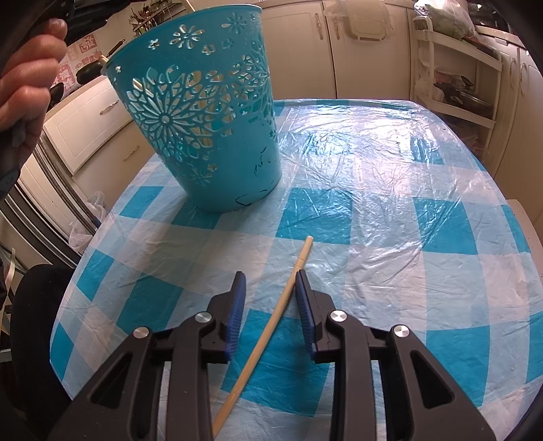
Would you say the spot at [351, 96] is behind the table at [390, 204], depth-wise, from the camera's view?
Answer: yes
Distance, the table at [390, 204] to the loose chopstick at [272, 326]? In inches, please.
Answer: 5.1 in
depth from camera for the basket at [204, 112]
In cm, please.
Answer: 10.9 cm
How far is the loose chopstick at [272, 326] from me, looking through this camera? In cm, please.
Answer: 11.3 cm
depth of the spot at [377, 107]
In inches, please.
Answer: 10.3 in
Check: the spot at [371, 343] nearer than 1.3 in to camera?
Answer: no
